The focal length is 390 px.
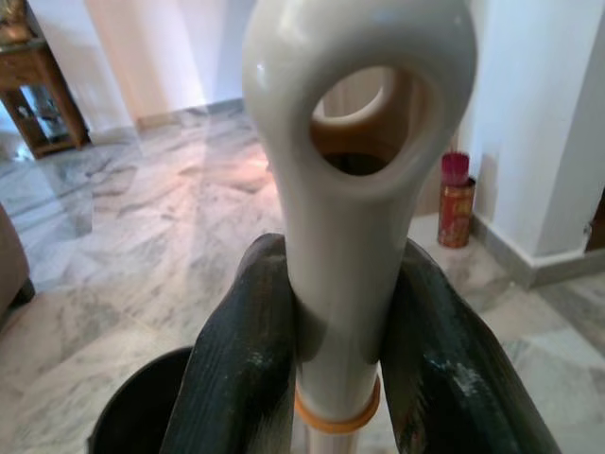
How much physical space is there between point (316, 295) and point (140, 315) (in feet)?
4.112

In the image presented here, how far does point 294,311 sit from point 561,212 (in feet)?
3.478

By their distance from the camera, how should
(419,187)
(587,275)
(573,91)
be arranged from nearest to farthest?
(419,187) → (573,91) → (587,275)

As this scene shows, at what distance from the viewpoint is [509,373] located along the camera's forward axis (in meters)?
0.061

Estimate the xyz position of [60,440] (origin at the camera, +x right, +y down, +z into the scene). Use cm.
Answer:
(-56.9, 49.3, 88.2)

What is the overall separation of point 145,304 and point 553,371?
1128mm

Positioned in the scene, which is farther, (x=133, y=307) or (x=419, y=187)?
(x=133, y=307)

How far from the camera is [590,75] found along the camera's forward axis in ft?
2.534

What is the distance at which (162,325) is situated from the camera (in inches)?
44.49

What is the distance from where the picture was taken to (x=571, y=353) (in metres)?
0.887

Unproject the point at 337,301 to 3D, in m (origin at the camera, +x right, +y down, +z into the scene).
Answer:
(0.005, 0.013, 0.067)

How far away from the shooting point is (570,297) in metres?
1.011

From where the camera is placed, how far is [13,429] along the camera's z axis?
919 mm

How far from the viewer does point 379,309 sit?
2.78 inches

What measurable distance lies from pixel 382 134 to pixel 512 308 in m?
1.100

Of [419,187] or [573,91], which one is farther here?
[573,91]

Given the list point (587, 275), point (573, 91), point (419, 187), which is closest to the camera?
point (419, 187)

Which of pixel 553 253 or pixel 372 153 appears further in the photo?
pixel 553 253

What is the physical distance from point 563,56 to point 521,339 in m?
0.642

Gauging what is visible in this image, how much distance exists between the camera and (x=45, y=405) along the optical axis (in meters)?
0.960

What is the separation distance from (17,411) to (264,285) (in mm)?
1224

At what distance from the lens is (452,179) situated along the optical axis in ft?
3.666

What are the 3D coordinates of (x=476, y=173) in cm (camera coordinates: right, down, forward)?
(52.3, -16.2, 119.6)
